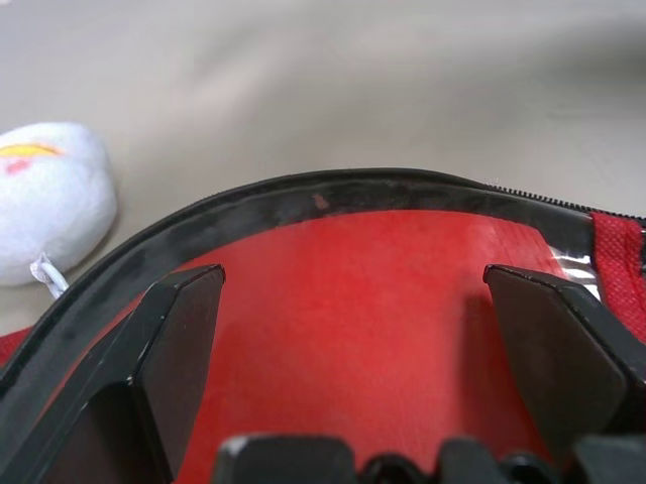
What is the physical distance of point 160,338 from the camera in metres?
0.065

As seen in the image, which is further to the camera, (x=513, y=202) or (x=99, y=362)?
(x=513, y=202)

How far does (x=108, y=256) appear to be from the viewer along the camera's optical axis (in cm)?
13.2

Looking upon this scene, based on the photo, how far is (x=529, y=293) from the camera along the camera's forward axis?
0.084 meters

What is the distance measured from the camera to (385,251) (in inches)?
4.74

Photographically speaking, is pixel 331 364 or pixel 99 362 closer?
pixel 99 362

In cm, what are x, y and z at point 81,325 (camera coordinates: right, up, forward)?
(-7.4, -2.5, 12.2)

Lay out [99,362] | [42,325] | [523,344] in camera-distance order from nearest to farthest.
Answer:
[99,362], [523,344], [42,325]

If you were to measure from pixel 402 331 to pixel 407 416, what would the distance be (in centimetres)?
2.1

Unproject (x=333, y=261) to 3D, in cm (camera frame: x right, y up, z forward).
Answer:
(0.4, -0.5, 12.1)

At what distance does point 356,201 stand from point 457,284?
1.68 inches

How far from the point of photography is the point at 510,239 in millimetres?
117

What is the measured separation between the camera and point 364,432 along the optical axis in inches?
3.60

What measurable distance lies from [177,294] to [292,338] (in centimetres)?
4.1

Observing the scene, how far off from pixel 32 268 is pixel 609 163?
0.699 feet

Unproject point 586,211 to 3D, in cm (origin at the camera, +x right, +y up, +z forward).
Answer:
(7.9, 1.0, 11.7)

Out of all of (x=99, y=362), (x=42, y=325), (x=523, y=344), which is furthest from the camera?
(x=42, y=325)

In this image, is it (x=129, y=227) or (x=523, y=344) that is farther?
(x=129, y=227)

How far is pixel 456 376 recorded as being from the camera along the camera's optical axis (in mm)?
96

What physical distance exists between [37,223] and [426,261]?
0.135 m

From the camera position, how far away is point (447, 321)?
0.344 ft

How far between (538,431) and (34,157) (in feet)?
0.588

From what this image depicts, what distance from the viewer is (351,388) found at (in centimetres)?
9.8
